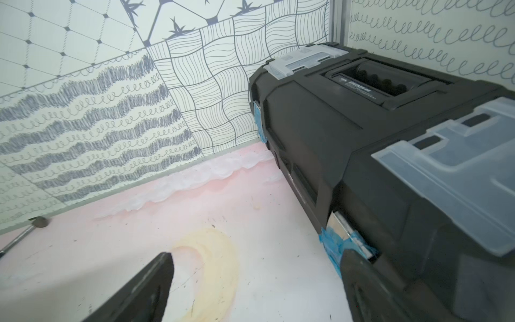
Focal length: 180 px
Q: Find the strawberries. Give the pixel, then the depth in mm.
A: No strawberries in this image.
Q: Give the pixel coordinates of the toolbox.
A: x=362, y=156
